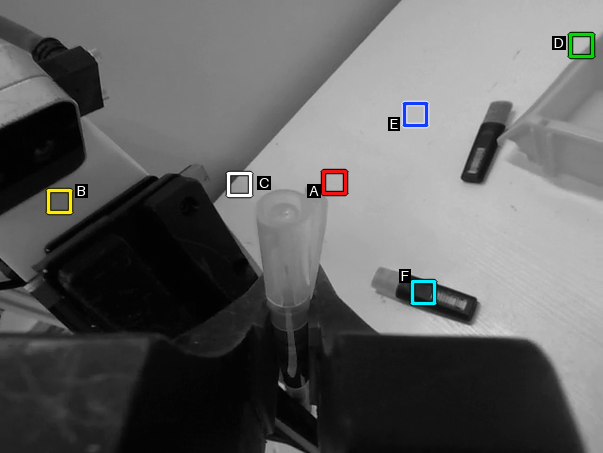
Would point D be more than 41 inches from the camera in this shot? no
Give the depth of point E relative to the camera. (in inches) 20.0
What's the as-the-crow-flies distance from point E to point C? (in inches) 12.7
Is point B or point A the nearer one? point B
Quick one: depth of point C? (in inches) 26.0
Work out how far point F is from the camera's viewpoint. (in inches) 14.0
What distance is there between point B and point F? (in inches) 12.2
